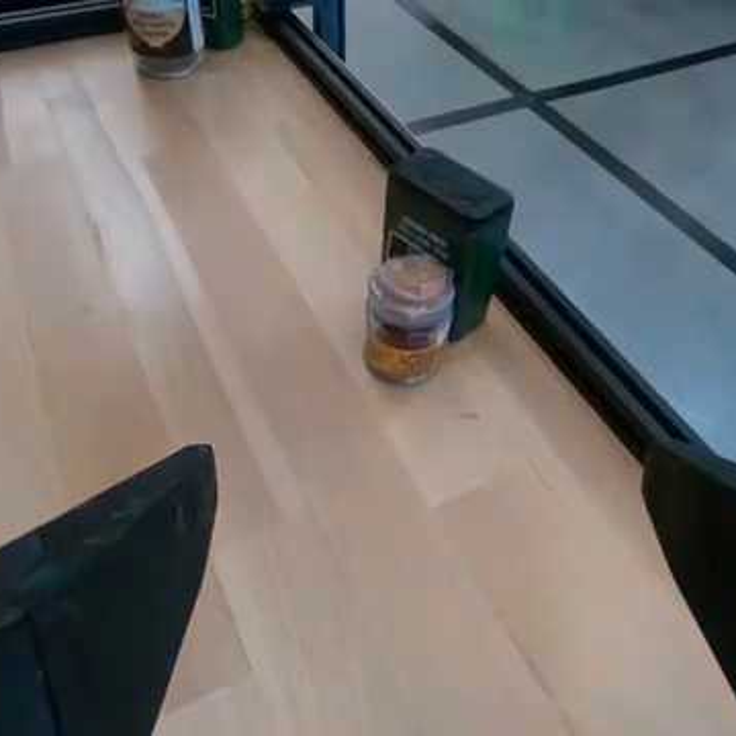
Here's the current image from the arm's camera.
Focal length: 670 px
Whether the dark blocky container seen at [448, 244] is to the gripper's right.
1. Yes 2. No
1
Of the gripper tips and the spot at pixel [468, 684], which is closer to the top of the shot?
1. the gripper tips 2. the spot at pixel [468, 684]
1
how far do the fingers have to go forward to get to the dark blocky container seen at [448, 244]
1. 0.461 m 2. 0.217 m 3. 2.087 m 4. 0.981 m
2
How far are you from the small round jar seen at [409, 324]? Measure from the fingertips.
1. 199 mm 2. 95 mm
1
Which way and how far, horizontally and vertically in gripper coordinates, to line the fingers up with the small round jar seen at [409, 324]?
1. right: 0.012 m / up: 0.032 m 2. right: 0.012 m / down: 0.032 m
2
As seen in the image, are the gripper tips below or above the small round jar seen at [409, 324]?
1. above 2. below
2
